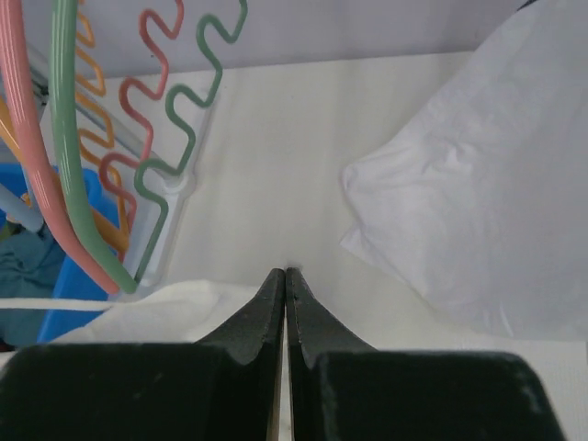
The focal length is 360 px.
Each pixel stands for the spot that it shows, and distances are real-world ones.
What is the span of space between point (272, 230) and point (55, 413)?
55.2 cm

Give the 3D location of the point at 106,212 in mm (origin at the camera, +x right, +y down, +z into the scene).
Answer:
(-295, -17, 562)

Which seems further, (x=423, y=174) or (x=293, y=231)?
(x=293, y=231)

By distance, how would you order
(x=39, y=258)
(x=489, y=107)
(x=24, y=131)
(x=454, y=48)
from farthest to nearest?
(x=454, y=48) → (x=39, y=258) → (x=489, y=107) → (x=24, y=131)

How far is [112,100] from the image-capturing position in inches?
29.98

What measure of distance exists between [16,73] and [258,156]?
1.625ft

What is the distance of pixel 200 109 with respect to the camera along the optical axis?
673 mm

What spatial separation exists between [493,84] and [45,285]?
0.695 metres

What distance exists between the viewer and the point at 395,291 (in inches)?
20.00

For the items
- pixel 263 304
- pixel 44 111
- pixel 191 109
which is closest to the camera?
pixel 263 304

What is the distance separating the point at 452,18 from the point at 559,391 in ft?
1.792

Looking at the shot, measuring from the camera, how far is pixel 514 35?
1.103 ft

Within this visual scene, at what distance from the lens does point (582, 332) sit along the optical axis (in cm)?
27.7

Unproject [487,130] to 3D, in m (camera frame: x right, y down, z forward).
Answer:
(0.215, -0.103, 0.397)

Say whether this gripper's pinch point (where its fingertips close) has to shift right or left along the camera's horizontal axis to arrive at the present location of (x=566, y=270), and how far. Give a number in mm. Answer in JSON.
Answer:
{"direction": "right", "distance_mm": 223}

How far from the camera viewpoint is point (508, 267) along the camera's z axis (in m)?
0.363

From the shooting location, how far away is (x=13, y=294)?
578 millimetres

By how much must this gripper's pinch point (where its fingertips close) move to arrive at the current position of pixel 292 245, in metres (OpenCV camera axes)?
(0.002, 0.015, 0.416)

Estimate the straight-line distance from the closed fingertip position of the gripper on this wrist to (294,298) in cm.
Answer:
4.4

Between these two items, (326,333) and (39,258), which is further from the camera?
(39,258)

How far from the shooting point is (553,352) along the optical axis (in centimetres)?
44.3

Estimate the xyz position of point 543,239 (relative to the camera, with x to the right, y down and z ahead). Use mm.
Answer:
(227, 14, 324)

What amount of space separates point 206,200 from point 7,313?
1.215ft

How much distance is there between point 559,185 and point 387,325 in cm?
27.3

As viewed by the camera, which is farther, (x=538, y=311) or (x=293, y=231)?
(x=293, y=231)

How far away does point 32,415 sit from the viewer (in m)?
0.030

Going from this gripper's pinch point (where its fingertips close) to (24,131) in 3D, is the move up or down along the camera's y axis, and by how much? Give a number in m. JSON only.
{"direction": "up", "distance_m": 0.059}
